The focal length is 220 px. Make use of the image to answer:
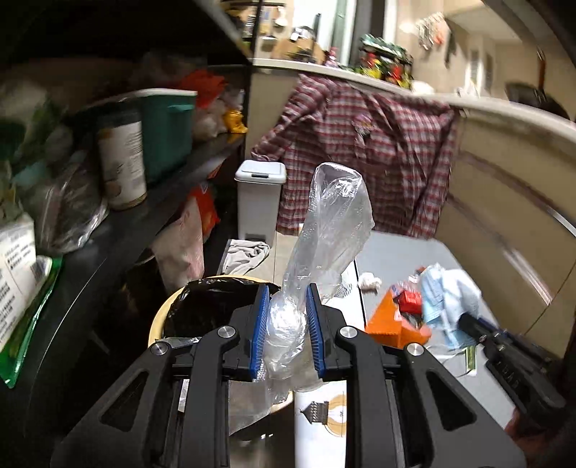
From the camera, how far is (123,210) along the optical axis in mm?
249

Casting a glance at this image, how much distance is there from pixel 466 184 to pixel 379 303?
0.589 meters

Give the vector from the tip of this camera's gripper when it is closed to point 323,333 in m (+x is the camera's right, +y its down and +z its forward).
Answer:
(0.014, 0.003, -0.052)

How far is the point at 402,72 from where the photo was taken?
3.596 feet

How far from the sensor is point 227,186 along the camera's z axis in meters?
1.038

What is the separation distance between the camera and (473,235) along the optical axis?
0.554m

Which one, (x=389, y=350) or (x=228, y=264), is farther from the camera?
(x=228, y=264)

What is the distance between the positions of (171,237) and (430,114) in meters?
1.016

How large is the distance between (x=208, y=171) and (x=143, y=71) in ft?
1.184

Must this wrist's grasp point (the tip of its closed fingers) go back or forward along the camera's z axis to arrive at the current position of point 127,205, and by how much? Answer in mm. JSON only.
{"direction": "forward", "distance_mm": 121}

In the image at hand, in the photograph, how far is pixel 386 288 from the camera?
427 mm

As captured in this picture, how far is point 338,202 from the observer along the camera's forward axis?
0.414ft

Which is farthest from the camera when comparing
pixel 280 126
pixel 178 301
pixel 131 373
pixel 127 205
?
pixel 280 126

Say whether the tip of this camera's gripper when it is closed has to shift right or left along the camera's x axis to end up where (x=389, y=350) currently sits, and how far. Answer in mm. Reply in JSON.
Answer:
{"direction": "right", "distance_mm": 39}

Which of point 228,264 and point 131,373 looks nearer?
point 131,373

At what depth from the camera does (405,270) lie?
0.483m

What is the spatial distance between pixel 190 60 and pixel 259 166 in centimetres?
53.2

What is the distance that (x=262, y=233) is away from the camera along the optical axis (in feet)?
3.251

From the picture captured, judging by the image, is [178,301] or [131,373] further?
[178,301]

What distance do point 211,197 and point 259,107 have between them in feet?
1.594

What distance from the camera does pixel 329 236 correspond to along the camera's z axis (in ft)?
0.415

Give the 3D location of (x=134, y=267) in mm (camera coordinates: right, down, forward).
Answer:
(-333, 71, 393)

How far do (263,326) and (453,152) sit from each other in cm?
92.9

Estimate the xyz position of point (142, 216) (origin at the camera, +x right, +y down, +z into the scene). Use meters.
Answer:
(-0.193, -0.024, 0.247)

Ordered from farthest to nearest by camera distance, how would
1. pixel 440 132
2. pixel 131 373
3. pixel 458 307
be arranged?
pixel 440 132 → pixel 458 307 → pixel 131 373

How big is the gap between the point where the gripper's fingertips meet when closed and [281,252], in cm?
88.1

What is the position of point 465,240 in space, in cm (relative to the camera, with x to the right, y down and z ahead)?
(61.3, 2.2, 59.2)
